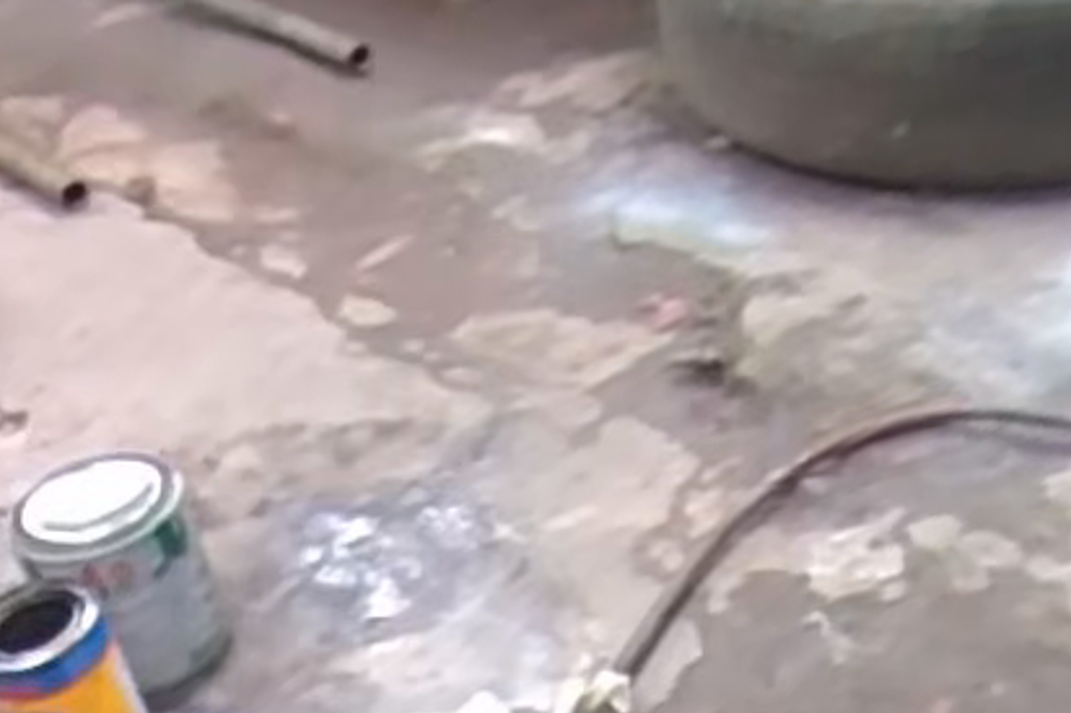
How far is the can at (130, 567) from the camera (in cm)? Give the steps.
Edges: (78, 460), (154, 700)
Real size ≈ 15.7 cm
Apparent size = sqrt((154 - 78)^2 + (700 - 460)^2) = 252 px
Focal length ≈ 1650 px
Depth = focal length * real size / apparent size = 1650 * 15.7 / 252 = 102.8 cm
